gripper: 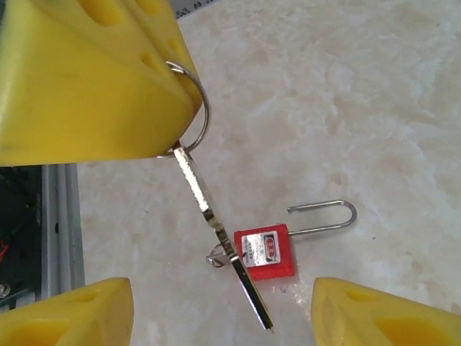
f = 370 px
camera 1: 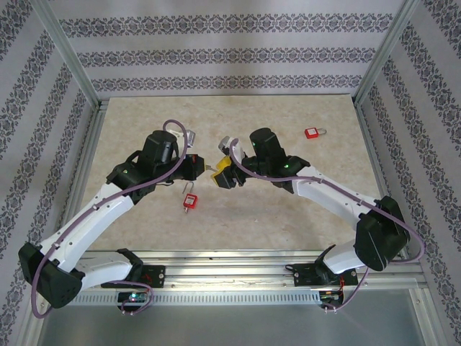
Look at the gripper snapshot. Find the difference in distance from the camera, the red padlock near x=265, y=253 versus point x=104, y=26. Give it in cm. around 23.9 cm
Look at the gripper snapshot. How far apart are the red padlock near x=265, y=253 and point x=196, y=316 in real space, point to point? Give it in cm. around 7.9 cm
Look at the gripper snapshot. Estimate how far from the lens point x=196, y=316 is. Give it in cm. around 31.1 cm
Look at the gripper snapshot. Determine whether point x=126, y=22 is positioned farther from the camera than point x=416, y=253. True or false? false
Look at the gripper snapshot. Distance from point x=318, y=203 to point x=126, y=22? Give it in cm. around 28.3 cm
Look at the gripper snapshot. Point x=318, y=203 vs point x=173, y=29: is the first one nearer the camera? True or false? false
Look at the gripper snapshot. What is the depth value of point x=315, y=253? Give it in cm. around 31.0 cm
